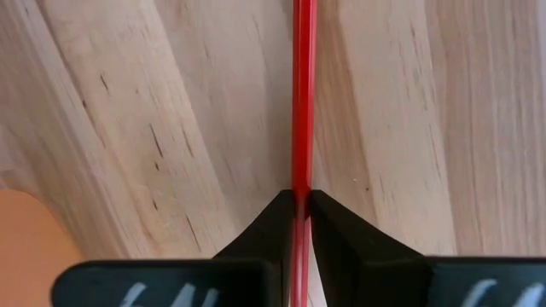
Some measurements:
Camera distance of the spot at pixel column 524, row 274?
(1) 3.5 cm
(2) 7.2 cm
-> (1)
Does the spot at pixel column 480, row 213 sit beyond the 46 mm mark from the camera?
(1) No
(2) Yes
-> (2)
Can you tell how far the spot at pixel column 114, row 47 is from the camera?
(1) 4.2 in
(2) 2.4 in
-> (1)
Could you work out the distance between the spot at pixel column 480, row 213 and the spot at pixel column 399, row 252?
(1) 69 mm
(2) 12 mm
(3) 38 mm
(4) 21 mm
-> (1)
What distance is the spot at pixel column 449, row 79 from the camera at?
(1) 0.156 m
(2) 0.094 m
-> (2)
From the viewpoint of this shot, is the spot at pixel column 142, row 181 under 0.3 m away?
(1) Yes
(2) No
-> (1)
